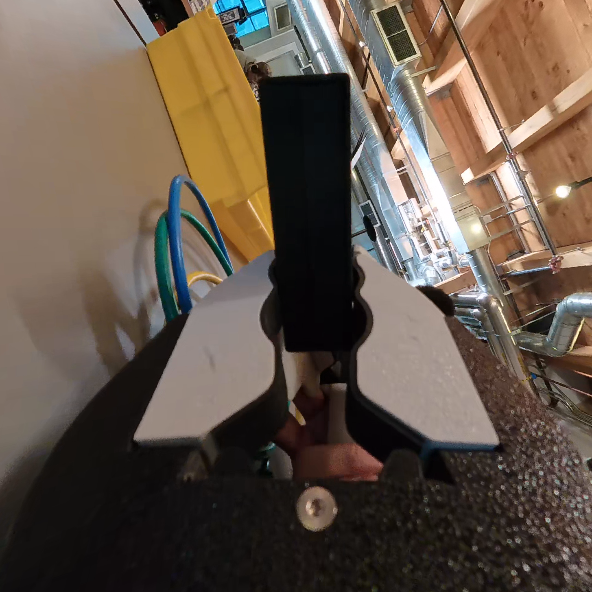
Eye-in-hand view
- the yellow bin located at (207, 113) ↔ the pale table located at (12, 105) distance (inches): 11
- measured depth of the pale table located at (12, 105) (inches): 5
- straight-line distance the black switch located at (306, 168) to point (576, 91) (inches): 125
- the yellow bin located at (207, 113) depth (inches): 15
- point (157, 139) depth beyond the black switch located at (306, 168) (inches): 8
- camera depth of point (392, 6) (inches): 135
